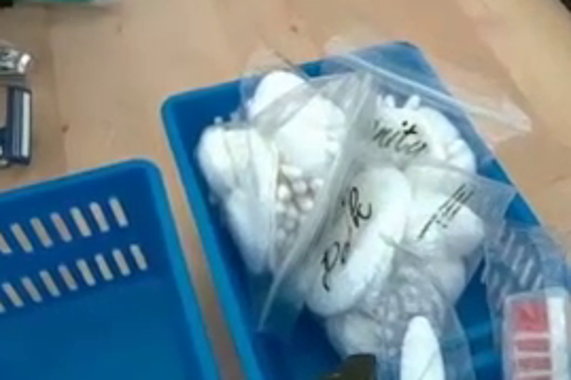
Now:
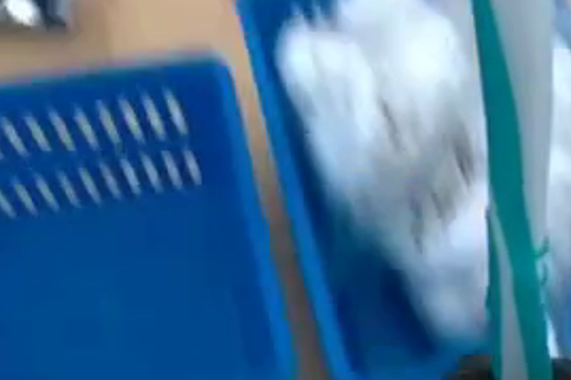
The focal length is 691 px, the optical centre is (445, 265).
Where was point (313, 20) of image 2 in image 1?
[229, 123]
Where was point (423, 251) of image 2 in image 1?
[332, 290]
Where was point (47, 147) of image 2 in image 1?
[9, 251]
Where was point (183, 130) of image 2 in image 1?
[124, 223]
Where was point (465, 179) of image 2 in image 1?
[357, 226]
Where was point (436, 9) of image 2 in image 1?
[322, 95]
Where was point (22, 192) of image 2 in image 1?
out of view
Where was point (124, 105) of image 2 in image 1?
[71, 208]
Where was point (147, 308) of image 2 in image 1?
out of view
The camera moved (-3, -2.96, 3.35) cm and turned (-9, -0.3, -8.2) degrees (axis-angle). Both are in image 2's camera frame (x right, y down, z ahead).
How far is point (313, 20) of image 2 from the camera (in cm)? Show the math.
Same point in image 1: (229, 123)
Lens distortion: small
Corrected for the turn = (229, 123) rotated by (9, 0.3, 8.2) degrees = (254, -25)
Shift in x = 254 − 313 = -59 px
Pixels from centre = 254 − 445 = -191 px
Depth = (focal length × move right − pixels from centre × move ahead) / shift = (691 × (-3) − (-191) × 3.35) / (-59) = (-2073 − (-639.85)) / (-59) = -1433.15 / (-59) = 24.3 cm
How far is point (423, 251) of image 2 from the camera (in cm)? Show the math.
Same point in image 1: (332, 290)
Lens distortion: small
Corrected for the turn = (332, 290) rotated by (9, 0.3, 8.2) degrees = (340, 165)
Shift in y = 165 − 251 = -86 px
Pixels from centre = 165 − 265 = -100 px
Depth = (focal length × move down − pixels from centre × move ahead) / shift = (691 × (-2.96) − (-100) × 3.35) / (-86) = (-2045.36 − (-335)) / (-86) = -1710.36 / (-86) = 19.9 cm
